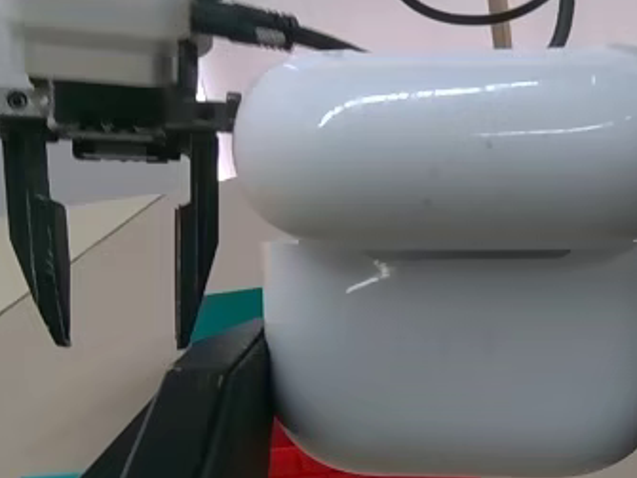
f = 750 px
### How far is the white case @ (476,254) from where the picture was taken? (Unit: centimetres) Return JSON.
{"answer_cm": 8}

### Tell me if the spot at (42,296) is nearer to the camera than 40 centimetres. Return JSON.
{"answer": true}

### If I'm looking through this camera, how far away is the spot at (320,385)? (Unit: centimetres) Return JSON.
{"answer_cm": 9}

